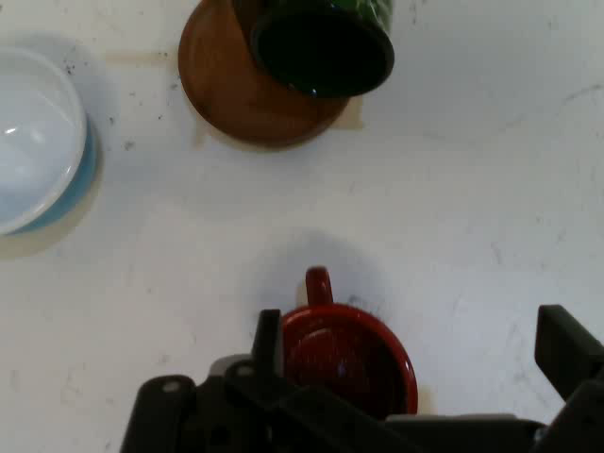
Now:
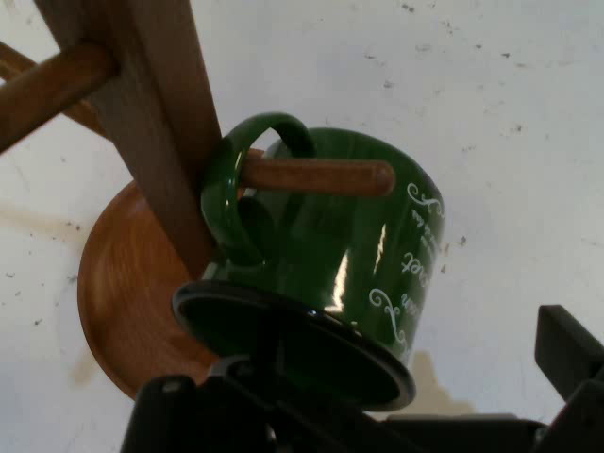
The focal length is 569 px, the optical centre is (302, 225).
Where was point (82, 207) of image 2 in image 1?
[163, 40]
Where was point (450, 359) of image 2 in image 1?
[427, 77]
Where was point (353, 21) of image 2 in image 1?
out of view
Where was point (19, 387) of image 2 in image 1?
[161, 155]
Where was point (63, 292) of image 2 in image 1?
[169, 96]
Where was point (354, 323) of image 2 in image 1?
[352, 11]
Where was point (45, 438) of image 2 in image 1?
[187, 179]
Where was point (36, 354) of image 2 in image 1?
[165, 135]
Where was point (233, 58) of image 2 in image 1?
out of view
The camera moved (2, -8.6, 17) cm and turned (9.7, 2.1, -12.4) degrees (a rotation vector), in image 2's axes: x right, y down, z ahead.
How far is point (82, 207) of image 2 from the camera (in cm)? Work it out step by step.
Same point in image 1: (163, 40)
Lens distortion: small
Without the rotation = (163, 40) rotated by (-9.7, -2.1, 12.4) degrees = (179, 114)
Parallax in x = 179 - 82 = 97 px
Pixels from centre = 179 - 302 = -123 px
Depth = (focal length * move right - pixels from centre * move ahead) / parallax = (569 * 2 - (-123) * 17) / 97 = (1138 - (-2091)) / 97 = 3229 / 97 = 33.3 cm
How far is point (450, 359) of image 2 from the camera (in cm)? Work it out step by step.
Same point in image 1: (427, 77)
Lens distortion: small
Without the rotation = (427, 77) rotated by (-9.7, -2.1, 12.4) degrees = (420, 203)
Parallax in y = 203 - 359 = -156 px
Pixels from centre = 203 - 225 = -22 px
Depth = (focal length * move down - pixels from centre * move ahead) / parallax = (569 * (-8.6) - (-22) * 17) / (-156) = (-4893.4 - (-374)) / (-156) = -4519.4 / (-156) = 29.0 cm
